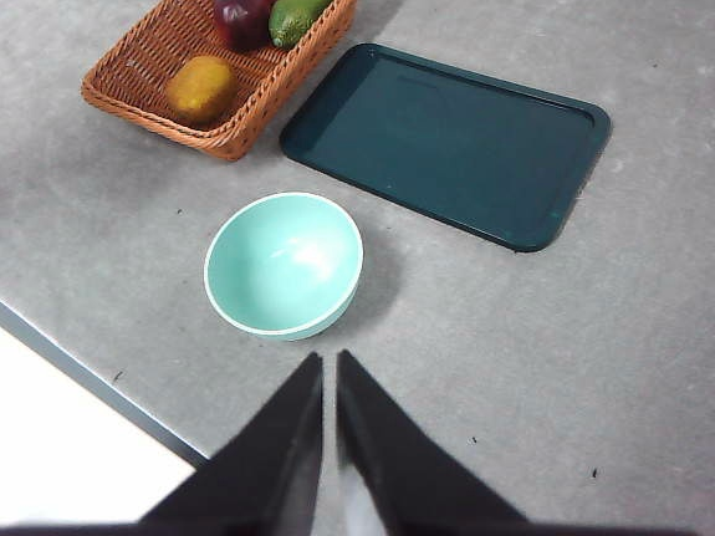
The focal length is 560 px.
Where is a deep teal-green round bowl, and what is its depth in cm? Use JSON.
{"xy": [284, 263], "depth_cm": 46.0}
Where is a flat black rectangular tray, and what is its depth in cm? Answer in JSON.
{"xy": [448, 143], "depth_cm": 50.4}
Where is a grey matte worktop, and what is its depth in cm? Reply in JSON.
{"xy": [616, 348], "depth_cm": 39.0}
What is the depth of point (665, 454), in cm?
35.0
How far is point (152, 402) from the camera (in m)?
0.427
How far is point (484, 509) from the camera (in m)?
0.068
